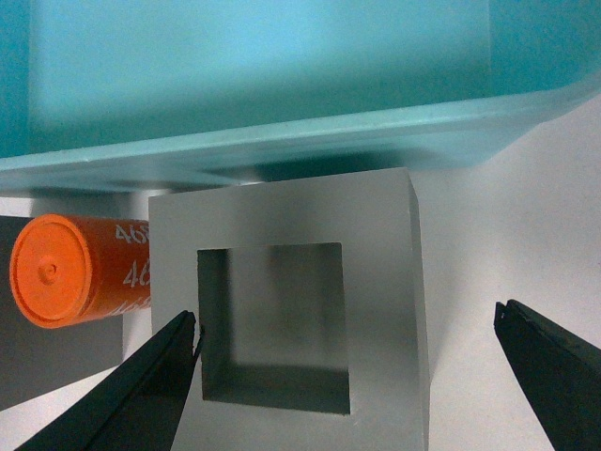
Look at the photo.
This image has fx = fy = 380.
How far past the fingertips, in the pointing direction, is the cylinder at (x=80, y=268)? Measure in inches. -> 2 inches
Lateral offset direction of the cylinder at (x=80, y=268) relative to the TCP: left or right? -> left
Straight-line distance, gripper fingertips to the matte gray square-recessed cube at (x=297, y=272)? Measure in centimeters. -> 4 centimeters
